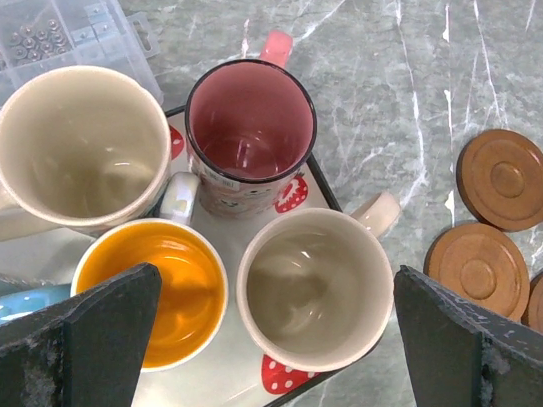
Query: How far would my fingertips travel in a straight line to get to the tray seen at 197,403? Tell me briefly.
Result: Distance from the claw tips to the tray seen at 197,403 is estimated at 24.7 cm.
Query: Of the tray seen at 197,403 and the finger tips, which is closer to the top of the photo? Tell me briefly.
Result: The finger tips are closer to the top edge than the tray seen at 197,403.
